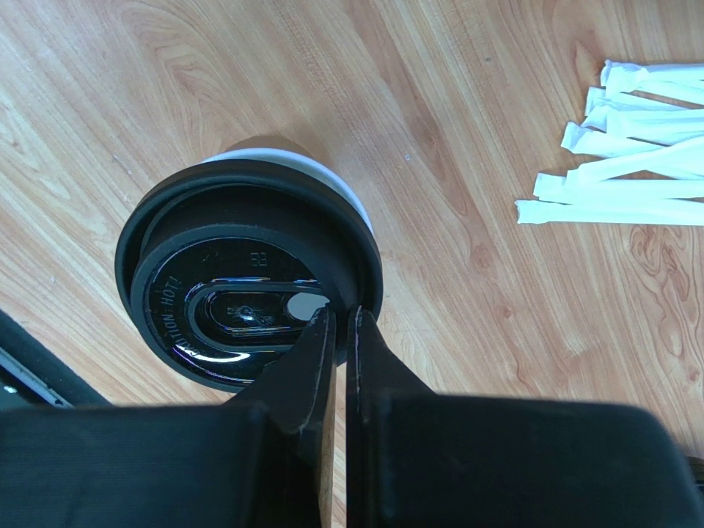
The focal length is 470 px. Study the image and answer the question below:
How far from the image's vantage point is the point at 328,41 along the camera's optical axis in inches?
9.27

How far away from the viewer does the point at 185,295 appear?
14.1 centimetres

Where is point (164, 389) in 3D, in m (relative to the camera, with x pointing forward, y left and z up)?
(0.318, 0.128, -0.086)

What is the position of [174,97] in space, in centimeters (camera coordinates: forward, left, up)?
(23.7, 9.0, 8.5)

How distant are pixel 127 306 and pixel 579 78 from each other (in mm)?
255

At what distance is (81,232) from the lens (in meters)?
0.26

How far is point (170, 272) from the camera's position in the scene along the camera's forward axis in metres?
0.14

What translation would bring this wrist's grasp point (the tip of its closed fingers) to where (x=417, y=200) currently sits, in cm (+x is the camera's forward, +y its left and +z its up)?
(13.2, -4.3, 5.4)

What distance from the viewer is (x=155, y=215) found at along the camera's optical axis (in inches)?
5.48

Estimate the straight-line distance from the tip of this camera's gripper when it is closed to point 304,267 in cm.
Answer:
2.2

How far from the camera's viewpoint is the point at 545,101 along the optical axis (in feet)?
0.87

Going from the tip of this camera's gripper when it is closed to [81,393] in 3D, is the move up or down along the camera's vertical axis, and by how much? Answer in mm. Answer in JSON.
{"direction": "down", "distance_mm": 71}

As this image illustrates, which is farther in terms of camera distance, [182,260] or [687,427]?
[687,427]

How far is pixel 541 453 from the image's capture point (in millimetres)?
32

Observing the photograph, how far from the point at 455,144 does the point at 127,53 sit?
176mm

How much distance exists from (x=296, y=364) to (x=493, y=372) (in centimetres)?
28.6

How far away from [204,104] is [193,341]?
0.468ft

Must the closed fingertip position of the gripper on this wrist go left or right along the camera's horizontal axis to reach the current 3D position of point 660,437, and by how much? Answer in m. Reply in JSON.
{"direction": "right", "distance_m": 0.026}

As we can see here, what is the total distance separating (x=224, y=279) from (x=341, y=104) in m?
0.15

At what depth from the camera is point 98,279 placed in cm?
27.5

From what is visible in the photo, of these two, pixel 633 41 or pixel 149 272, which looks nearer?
pixel 149 272

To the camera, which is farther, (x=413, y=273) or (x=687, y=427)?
(x=687, y=427)

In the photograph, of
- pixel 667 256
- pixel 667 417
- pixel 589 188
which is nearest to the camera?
pixel 589 188

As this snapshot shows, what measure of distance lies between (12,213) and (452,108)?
0.813 ft

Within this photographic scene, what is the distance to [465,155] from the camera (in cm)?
27.2

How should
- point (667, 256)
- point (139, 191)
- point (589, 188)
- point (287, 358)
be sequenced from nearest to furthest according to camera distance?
1. point (287, 358)
2. point (139, 191)
3. point (589, 188)
4. point (667, 256)

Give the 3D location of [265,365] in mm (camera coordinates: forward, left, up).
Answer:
(154, 29, -33)
